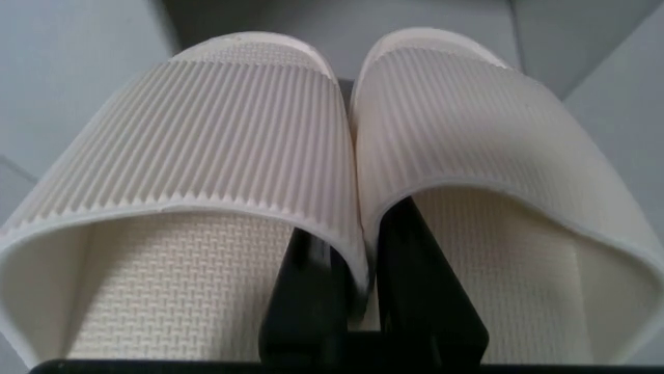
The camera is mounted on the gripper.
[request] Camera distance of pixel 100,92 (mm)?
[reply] 251 mm
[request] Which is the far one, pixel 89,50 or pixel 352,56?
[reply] pixel 352,56
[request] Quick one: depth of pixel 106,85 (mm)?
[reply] 243 mm
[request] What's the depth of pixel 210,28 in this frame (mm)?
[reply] 323 mm
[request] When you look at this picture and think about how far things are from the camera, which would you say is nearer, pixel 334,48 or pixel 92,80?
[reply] pixel 92,80
